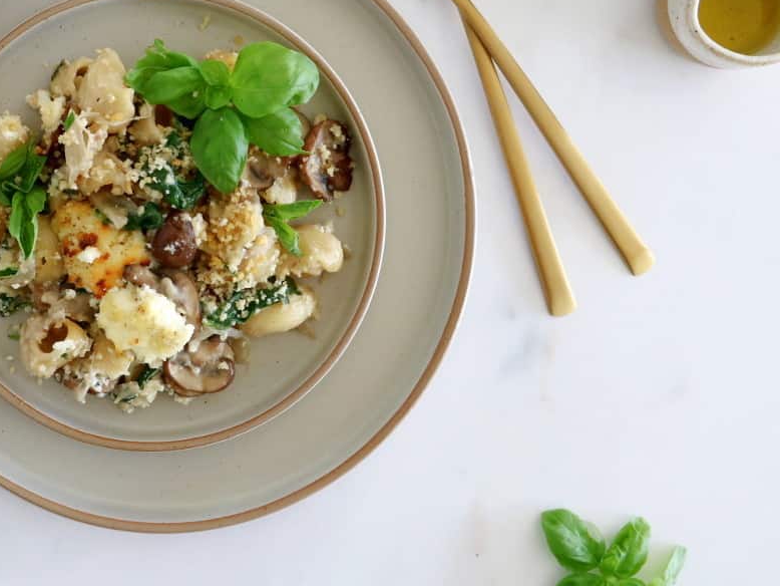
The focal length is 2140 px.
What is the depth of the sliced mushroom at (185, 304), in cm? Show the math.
Edges: (163, 277), (200, 327)
Actual size: about 2.3 cm
Size in pixels = sqrt((200 - 163)^2 + (327 - 277)^2) = 62 px
Distance from the camera = focal length * actual size / size in pixels = 2140 * 2.3 / 62 = 79.4 cm
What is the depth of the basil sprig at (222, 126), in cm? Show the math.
Edges: (126, 80), (319, 80)
Actual size: about 7.1 cm
Size in pixels = 319 - 126 = 193 px
Distance from the camera = focal length * actual size / size in pixels = 2140 * 7.1 / 193 = 78.7 cm
